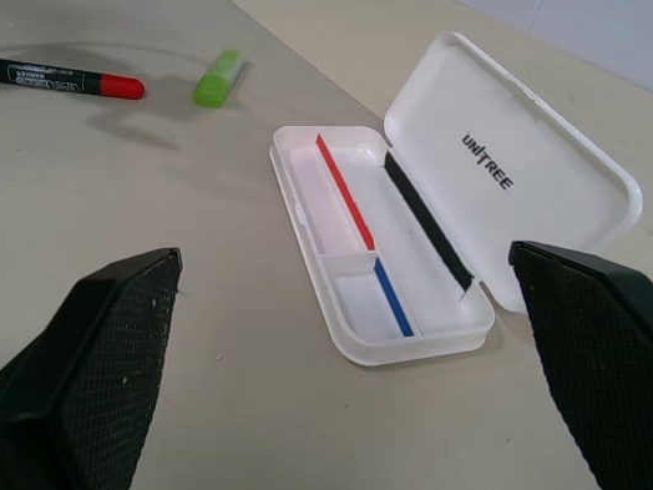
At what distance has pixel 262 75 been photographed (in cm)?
48.9

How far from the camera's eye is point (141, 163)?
0.350 metres

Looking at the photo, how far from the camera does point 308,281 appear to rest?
0.934 ft

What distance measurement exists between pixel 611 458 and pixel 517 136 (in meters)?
0.232

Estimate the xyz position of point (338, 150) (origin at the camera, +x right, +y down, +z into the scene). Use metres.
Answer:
(0.009, -0.076, 0.392)

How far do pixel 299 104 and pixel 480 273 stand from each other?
0.824ft

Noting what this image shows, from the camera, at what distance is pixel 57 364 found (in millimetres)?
60

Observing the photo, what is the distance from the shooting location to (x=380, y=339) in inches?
10.15

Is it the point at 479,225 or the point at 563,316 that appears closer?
the point at 563,316

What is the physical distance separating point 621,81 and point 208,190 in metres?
0.631

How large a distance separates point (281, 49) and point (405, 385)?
0.432m

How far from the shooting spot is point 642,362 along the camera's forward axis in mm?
67

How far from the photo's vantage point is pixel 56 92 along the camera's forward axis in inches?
15.74

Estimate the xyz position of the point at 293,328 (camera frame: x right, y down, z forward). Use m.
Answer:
(-0.018, 0.044, 0.264)

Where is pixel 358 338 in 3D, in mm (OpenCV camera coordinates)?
(15, 45, 241)

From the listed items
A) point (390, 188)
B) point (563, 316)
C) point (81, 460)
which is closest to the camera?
point (81, 460)

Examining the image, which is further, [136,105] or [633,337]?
[136,105]

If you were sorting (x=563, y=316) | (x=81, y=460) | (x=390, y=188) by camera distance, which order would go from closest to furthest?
(x=81, y=460), (x=563, y=316), (x=390, y=188)

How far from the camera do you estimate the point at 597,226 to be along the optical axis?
23.3 centimetres

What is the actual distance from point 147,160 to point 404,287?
20.6cm

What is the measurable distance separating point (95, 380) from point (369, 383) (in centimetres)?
19.4

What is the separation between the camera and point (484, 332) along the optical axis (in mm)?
257

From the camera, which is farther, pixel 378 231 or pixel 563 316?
pixel 378 231
